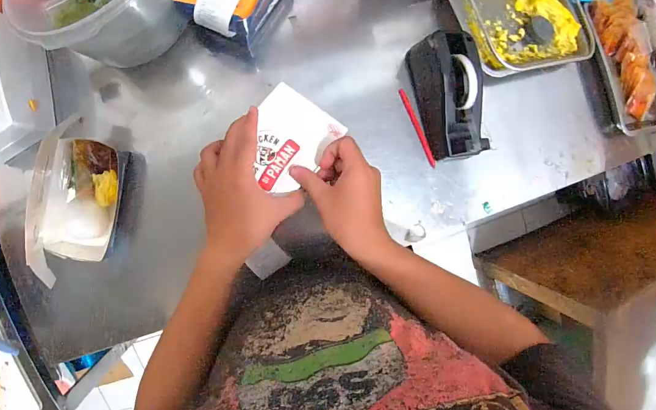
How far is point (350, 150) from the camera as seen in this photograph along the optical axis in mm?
406

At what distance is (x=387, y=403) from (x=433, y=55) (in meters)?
0.474

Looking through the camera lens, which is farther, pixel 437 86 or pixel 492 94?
pixel 492 94

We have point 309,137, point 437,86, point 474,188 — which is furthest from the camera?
point 474,188

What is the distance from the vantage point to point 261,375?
0.265 m

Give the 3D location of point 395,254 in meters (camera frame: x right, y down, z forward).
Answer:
(0.070, 0.051, 0.385)

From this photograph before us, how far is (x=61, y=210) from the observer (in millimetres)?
521

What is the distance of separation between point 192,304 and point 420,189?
0.400m

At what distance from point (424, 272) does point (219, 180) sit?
0.245 meters

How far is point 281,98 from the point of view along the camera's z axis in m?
0.457

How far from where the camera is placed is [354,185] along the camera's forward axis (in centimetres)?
39.4

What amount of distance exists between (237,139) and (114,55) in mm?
285

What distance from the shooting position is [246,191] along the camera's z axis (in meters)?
0.401

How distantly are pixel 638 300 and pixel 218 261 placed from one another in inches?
40.78

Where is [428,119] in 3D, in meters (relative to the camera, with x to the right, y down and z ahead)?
(0.160, -0.139, 0.576)

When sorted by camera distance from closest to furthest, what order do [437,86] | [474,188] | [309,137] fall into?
[309,137], [437,86], [474,188]

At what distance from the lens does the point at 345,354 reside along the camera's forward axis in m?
0.270

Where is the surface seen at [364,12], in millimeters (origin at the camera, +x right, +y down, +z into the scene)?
(123, -635, 1117)

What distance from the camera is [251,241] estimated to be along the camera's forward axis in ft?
1.297

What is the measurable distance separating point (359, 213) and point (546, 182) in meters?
0.453

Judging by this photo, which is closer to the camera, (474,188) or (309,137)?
(309,137)

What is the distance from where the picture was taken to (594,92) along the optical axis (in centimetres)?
64.8
